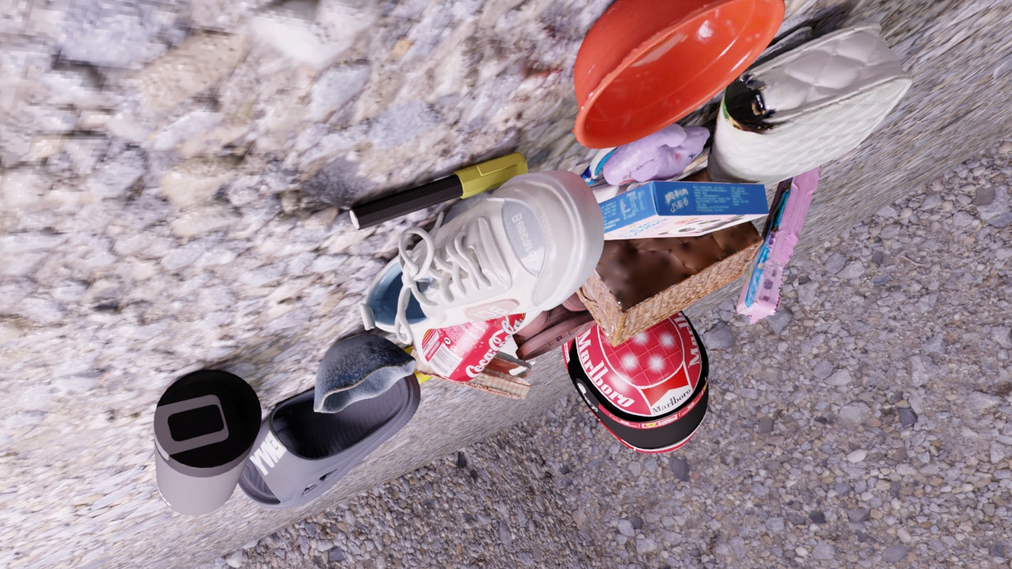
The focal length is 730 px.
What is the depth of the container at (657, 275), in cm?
81.8
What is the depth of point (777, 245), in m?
0.835
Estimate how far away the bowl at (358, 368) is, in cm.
73.9
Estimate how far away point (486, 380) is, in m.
0.857
